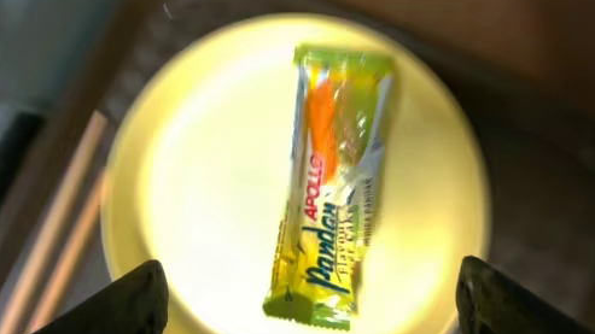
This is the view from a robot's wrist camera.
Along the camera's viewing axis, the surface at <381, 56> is 18.9 centimeters out.
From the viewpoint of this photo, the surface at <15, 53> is 19.7 centimeters away.
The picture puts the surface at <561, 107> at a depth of 19.1 centimeters.
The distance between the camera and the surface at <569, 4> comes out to 19.5 centimeters.
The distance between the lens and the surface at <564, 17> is 19.4 centimeters.
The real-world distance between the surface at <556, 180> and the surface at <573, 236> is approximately 2.8 centimeters.
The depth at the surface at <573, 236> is 18.5 centimeters.
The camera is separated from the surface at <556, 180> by 18.8 centimeters.
